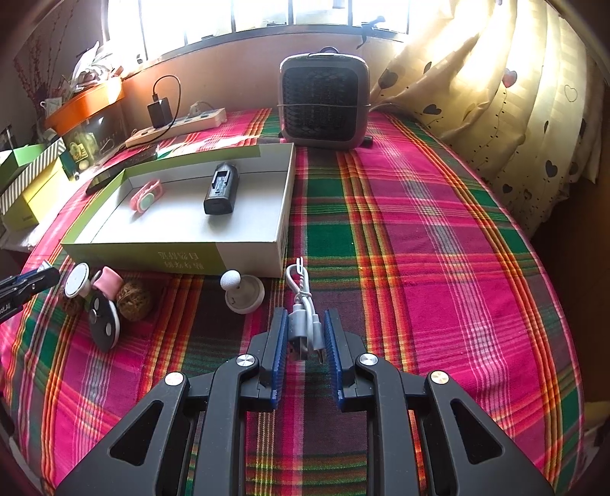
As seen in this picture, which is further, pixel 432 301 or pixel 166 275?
pixel 166 275

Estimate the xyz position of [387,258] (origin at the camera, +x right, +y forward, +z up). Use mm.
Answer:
(64, 171, -2)

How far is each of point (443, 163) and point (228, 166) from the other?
29.5cm

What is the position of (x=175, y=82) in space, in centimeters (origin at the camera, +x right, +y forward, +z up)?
(-34.7, 43.8, 47.1)

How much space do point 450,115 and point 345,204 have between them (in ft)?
1.508

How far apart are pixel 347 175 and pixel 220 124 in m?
0.336

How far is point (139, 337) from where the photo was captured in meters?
0.131

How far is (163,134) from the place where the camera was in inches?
15.73

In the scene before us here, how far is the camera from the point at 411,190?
0.766 feet

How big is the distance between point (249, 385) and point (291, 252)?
0.386ft

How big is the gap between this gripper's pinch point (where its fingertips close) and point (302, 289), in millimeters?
18

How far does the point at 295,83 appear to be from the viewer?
232 mm

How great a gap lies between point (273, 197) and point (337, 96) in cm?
15.2

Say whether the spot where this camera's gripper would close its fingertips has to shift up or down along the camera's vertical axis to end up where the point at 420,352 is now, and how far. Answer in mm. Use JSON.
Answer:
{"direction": "down", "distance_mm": 22}

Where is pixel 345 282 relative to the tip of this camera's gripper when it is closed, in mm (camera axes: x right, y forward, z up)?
(28, 30, 19)

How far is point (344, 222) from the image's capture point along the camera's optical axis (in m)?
0.197

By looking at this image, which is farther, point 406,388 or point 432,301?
point 432,301

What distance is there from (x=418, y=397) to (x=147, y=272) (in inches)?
8.04

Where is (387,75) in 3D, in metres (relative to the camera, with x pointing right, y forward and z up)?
(0.181, 0.371, 0.390)

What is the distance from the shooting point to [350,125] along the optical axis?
253 millimetres

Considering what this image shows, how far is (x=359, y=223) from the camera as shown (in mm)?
196

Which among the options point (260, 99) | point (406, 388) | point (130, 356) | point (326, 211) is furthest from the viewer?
point (260, 99)

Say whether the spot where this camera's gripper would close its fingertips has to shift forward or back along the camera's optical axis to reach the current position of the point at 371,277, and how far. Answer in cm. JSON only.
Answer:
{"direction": "forward", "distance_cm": 3.1}

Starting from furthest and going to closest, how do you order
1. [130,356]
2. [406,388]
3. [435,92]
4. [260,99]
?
[260,99], [435,92], [130,356], [406,388]

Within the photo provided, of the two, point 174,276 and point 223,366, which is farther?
point 174,276

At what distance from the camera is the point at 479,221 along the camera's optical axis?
19.9 cm

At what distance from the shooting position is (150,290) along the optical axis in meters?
0.157
